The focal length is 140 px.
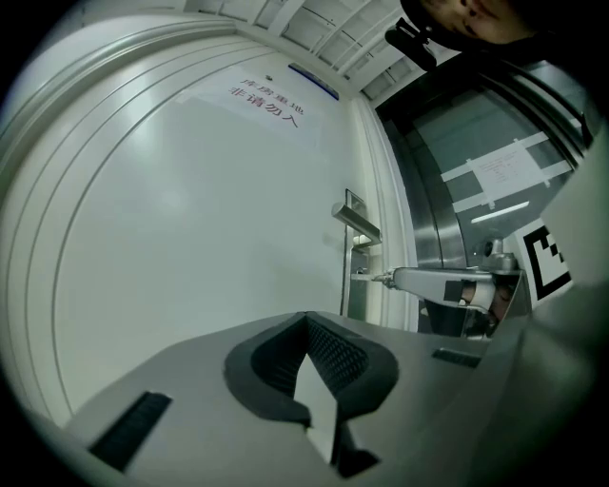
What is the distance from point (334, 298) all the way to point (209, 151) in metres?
0.311

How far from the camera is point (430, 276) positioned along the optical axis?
0.368ft

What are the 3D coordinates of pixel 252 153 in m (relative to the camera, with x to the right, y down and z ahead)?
(-0.085, -0.148, 0.209)

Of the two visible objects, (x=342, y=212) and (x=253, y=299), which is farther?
(x=342, y=212)

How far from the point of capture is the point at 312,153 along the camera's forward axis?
294mm

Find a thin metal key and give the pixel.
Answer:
[371,277]

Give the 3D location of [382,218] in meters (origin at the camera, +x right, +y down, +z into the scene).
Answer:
(0.204, -0.063, 0.344)

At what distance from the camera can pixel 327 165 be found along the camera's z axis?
0.315 meters

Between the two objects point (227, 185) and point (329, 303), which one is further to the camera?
point (329, 303)

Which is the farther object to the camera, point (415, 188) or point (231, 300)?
point (415, 188)

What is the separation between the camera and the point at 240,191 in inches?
7.35

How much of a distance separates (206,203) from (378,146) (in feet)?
2.002

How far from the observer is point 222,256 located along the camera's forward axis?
15.9 cm

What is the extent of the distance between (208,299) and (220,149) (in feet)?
0.692

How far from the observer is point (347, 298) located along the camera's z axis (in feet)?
0.823

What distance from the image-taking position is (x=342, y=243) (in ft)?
0.922

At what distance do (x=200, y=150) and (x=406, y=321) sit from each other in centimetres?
52.8

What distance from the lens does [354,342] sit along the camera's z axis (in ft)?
0.208
